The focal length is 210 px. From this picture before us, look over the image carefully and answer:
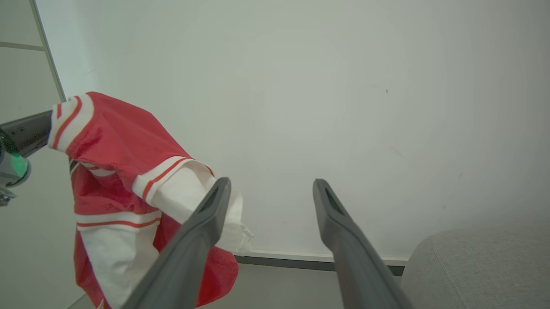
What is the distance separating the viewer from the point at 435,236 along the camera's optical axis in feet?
1.294

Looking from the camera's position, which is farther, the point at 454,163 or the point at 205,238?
the point at 454,163

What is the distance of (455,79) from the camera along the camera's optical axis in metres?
0.479

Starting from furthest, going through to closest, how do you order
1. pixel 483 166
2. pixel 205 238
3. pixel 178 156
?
pixel 483 166
pixel 178 156
pixel 205 238

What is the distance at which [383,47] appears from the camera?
0.501 metres

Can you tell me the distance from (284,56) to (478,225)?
2.379 ft

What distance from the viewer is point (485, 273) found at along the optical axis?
0.275 m

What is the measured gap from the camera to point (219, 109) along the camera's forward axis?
2.230 ft

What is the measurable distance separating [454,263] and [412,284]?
0.301 feet

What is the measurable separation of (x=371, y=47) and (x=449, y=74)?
7.64 inches

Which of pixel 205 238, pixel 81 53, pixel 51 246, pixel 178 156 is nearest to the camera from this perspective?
pixel 205 238

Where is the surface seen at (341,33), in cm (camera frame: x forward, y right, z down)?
(51.6, 16.9, -34.5)

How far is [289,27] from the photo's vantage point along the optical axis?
544 mm

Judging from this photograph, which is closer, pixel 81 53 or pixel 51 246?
pixel 51 246

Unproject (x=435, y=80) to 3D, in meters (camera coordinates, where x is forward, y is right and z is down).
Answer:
(0.492, 0.392, -0.219)

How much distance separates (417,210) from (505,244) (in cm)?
31.1

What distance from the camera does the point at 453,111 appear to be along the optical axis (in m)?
0.502

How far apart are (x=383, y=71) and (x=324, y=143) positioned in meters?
0.234

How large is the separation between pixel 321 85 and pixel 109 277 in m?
0.578

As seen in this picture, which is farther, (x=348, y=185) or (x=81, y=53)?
(x=81, y=53)

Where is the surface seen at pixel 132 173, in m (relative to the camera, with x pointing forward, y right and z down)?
(0.168, -0.114, 0.002)

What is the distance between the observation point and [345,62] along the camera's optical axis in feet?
1.757

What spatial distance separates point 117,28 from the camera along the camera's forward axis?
0.674 m
